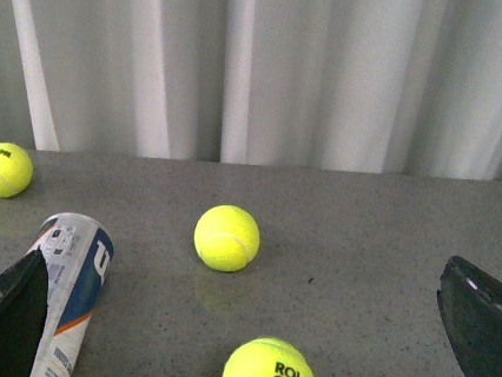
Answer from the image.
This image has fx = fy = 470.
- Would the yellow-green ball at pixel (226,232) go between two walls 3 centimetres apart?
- No.
